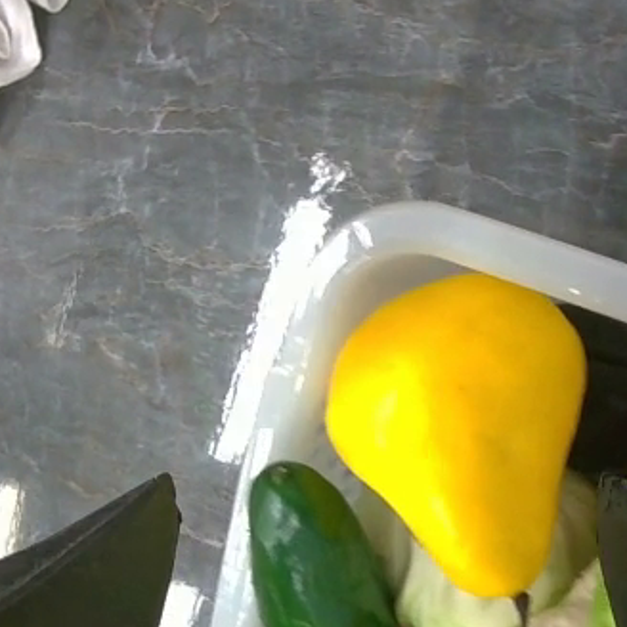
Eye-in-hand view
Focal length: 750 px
required jaw opening for the yellow fruit seen at <459, 379> ... 6.8 centimeters
the yellow fruit seen at <459, 379> ↔ the dark green cucumber seen at <318, 578> distance ... 7.8 centimeters
farther from lens, the yellow fruit seen at <459, 379> or the dark green cucumber seen at <318, 578> ... The dark green cucumber
